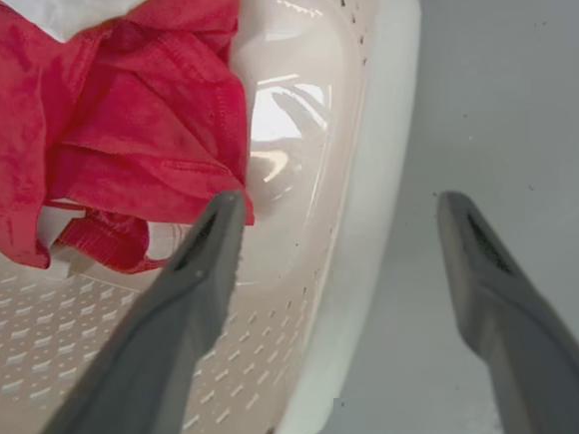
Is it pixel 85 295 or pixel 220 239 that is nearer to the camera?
pixel 220 239

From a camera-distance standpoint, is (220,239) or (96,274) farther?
(96,274)

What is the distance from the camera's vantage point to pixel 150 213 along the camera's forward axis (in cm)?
25.2

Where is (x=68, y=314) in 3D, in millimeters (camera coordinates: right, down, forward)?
(-113, 50, 266)

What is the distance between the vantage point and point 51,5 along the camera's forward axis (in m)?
0.216

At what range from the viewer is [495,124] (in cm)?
25.0

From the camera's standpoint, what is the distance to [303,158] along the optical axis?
0.276 meters

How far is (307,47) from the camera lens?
10.44 inches

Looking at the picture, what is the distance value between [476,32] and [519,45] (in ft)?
0.076

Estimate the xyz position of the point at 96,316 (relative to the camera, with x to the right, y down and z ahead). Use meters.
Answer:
(-0.099, 0.051, 0.265)

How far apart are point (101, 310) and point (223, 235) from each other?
189 millimetres

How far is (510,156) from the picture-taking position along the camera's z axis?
9.85 inches

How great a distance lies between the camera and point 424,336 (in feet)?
0.889

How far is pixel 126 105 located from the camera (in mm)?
246

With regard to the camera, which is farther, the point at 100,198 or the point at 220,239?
the point at 100,198

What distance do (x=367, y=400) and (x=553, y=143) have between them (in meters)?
0.174

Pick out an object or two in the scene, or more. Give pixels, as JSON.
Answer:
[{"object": "handle", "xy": [385, 113]}]

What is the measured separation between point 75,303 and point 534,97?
0.264 meters
